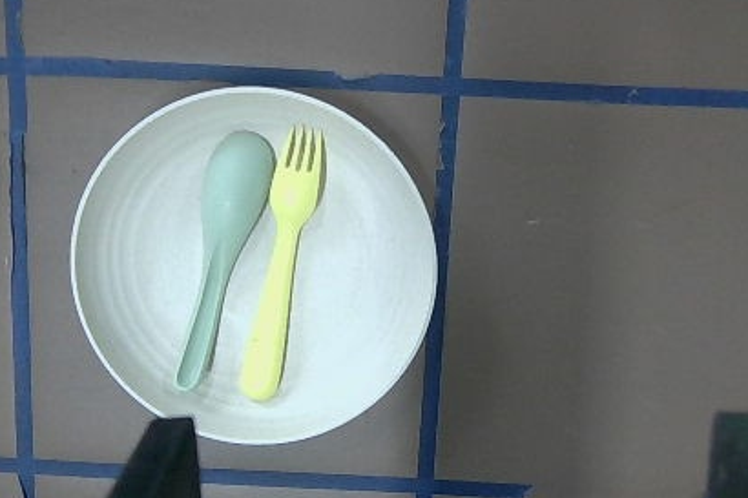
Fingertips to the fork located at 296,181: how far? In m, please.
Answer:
0.316
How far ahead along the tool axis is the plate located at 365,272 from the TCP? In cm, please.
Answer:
32.2
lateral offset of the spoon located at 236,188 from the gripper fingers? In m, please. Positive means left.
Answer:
0.102
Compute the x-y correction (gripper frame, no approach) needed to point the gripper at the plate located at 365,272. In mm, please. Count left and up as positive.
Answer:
[33, -52]
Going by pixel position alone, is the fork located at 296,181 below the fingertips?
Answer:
No.
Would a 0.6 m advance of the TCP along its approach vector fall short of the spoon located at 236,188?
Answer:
No.
